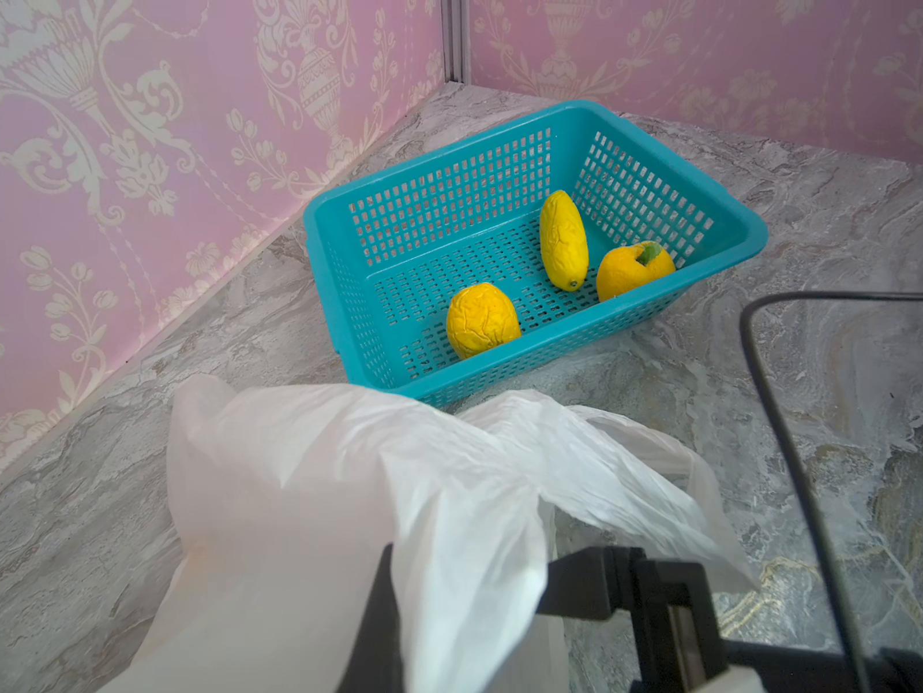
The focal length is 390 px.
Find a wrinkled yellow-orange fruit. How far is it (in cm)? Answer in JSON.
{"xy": [631, 265], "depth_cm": 36.0}
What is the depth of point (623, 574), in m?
0.143
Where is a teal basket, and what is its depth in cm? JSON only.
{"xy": [424, 229], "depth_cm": 48.0}
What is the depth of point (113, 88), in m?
0.389
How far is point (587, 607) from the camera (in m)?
0.134
